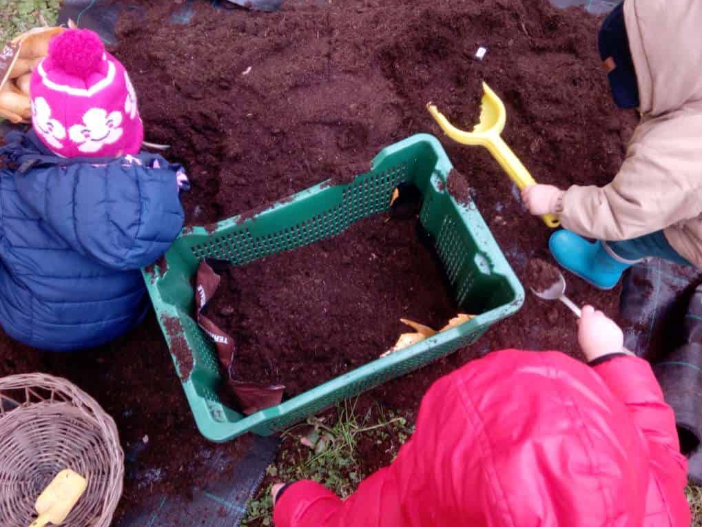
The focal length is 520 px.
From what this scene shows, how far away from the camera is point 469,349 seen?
5.23ft

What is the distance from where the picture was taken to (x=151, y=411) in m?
1.58

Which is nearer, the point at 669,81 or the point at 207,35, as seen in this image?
the point at 669,81

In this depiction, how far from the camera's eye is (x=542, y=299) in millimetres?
1635

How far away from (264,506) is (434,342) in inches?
30.8

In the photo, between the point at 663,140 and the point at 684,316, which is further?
the point at 684,316

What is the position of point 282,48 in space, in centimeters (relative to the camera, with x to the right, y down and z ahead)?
(-24, -76, 182)

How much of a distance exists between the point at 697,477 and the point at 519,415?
1265mm

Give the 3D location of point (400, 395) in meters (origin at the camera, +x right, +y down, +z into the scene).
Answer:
(0.15, 0.40, 1.59)

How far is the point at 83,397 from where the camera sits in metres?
1.37

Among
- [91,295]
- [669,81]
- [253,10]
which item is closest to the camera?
[669,81]

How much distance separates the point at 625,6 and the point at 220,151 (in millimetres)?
1180

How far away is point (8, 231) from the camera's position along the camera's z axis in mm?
1247

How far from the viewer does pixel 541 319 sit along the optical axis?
5.33 feet

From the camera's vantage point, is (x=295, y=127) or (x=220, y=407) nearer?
(x=220, y=407)

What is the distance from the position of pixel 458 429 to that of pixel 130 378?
1210mm

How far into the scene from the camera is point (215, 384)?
141cm

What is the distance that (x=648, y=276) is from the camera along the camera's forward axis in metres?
1.70

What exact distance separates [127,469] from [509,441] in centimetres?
130

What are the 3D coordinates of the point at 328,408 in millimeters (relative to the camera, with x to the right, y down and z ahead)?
(-70, 449, 1600)

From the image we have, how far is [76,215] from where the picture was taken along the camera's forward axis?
1152mm

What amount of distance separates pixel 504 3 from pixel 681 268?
1.08m

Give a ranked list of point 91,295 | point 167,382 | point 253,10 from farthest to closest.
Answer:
1. point 253,10
2. point 167,382
3. point 91,295
